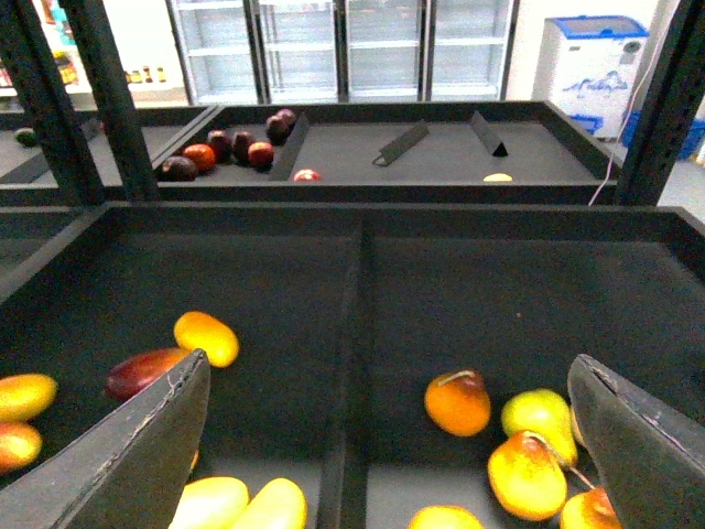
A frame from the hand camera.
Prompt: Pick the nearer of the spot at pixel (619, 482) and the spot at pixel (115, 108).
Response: The spot at pixel (619, 482).

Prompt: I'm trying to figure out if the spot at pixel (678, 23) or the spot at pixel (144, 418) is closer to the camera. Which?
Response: The spot at pixel (144, 418).

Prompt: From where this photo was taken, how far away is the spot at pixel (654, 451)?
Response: Approx. 3.0 inches.

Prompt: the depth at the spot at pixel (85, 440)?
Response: Approx. 2.7 inches.

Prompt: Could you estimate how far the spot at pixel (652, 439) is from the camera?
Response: Approx. 3.0 inches.

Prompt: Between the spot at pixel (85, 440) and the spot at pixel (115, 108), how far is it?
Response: Approx. 38.3 inches.

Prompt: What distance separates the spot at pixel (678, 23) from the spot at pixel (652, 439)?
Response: Approx. 34.9 inches.

